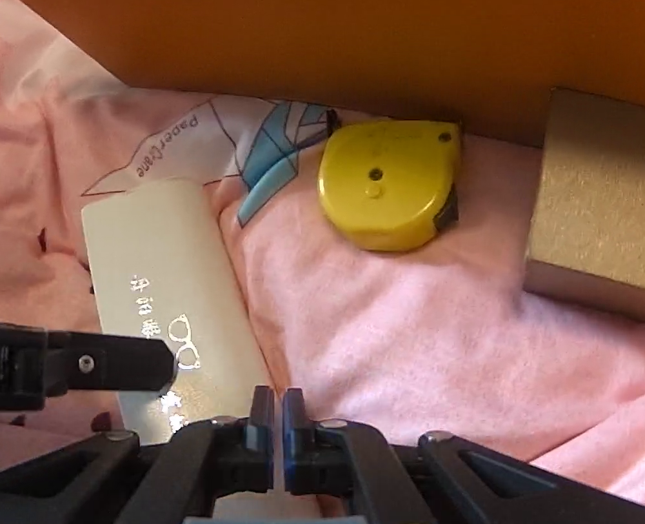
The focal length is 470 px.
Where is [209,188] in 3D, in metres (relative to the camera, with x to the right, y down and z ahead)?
(-0.050, -0.033, 0.211)

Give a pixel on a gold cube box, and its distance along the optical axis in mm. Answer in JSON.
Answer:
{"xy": [620, 217], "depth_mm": 117}

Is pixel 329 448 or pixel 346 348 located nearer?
pixel 329 448

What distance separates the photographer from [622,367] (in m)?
0.13

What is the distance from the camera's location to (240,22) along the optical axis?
0.523 feet

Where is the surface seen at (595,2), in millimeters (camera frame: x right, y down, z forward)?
(69, -65, 94)

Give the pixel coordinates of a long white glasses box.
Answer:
(169,262)

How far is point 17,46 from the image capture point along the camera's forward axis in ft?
0.79

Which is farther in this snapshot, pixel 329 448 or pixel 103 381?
pixel 103 381

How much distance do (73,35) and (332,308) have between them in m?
0.18

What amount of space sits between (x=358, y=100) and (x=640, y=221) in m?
0.12

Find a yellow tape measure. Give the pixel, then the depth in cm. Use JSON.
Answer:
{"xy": [382, 191], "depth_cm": 17.1}

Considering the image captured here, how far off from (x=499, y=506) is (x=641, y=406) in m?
0.10

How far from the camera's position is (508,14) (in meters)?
0.11

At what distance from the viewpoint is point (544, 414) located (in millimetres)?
131

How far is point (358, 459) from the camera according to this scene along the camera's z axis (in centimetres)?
7.9

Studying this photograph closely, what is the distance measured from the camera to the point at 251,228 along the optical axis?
198mm

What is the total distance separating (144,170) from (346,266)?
4.40 inches

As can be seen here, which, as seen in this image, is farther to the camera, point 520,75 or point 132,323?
point 132,323

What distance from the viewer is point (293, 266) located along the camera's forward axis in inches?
7.20
